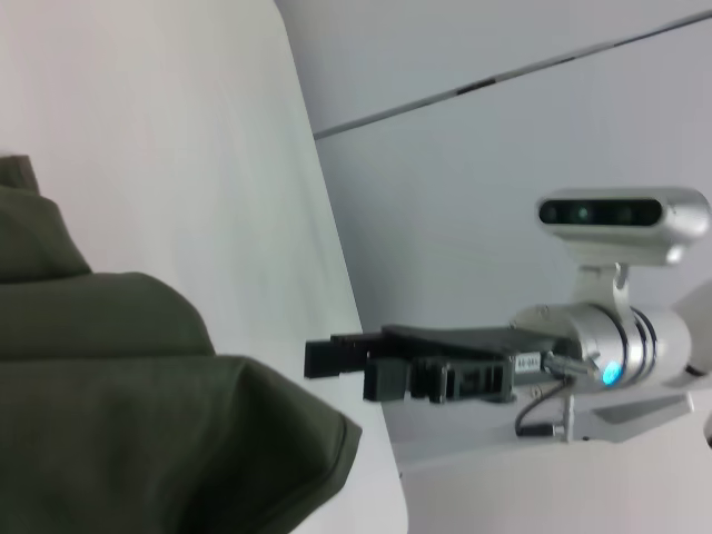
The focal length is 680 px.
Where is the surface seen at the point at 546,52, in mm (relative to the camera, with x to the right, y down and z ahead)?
(197, -217, 678)

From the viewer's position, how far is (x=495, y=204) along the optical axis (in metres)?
0.71

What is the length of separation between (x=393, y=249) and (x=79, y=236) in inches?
18.51

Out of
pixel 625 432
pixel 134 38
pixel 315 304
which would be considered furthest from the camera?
pixel 625 432

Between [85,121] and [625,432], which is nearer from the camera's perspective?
[85,121]

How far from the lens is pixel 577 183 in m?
0.69

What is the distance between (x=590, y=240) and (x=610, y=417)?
147.9 cm

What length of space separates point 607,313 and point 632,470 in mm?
1664

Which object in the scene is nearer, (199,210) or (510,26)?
(199,210)

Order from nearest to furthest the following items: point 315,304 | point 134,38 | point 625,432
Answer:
point 134,38
point 315,304
point 625,432

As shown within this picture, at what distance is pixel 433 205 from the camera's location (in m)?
0.73

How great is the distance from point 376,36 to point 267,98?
172 mm

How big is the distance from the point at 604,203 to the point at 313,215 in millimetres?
337

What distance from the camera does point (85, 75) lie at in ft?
1.14

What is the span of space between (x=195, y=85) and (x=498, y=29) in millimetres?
353

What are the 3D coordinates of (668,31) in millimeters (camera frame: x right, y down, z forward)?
(303, -228, 649)

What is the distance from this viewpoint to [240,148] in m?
0.52

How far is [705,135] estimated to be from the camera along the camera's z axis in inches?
25.82

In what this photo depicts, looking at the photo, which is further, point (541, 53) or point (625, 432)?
point (625, 432)

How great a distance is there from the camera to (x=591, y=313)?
39.0 cm

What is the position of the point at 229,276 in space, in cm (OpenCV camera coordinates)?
(-7.9, 0.3, 45.1)

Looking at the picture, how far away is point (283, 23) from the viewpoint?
2.361ft

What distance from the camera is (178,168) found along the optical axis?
1.376 ft
